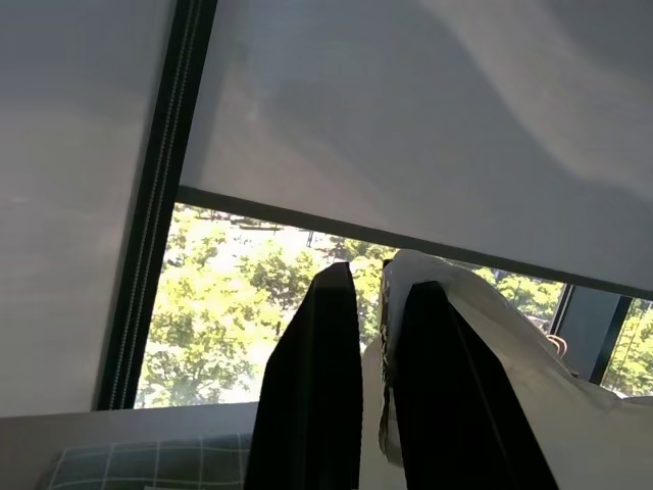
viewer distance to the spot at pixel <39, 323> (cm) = 54
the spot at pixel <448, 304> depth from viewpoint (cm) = 8
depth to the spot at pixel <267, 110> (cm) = 64
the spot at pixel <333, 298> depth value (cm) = 8
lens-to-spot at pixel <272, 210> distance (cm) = 70
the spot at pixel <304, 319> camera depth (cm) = 7
